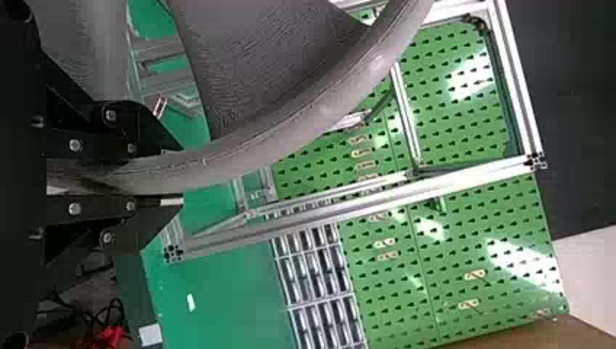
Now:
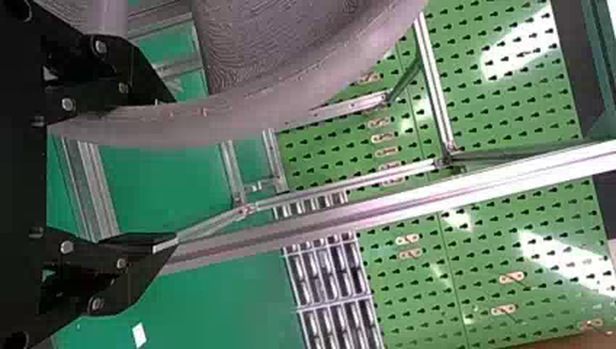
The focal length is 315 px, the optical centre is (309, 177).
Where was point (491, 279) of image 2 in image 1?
[458, 277]
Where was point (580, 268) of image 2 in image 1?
[530, 265]
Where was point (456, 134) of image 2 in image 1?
[425, 150]
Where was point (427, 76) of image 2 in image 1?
[398, 99]
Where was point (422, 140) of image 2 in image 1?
[395, 154]
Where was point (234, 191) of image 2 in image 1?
[238, 198]
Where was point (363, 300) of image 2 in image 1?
[347, 297]
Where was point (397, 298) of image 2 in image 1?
[376, 297]
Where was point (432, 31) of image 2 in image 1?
[403, 60]
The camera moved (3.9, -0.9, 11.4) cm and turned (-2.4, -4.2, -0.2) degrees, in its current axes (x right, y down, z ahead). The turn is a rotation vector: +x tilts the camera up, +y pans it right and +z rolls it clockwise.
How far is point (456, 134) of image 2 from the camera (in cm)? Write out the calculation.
In image 1: (425, 150)
Lens distortion: small
Corrected for the turn = (425, 150) rotated by (2.4, 4.2, 0.2) degrees = (453, 136)
Shift in x = 453 - 456 = -3 px, too small to triangulate
Depth by eye: about 103.3 cm
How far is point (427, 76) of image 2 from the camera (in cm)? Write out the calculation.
In image 1: (398, 99)
Lens distortion: small
Corrected for the turn = (398, 99) rotated by (2.4, 4.2, 0.2) degrees = (425, 83)
Shift in y = 83 - 76 = 7 px, too small to triangulate
Depth by eye: about 58.9 cm
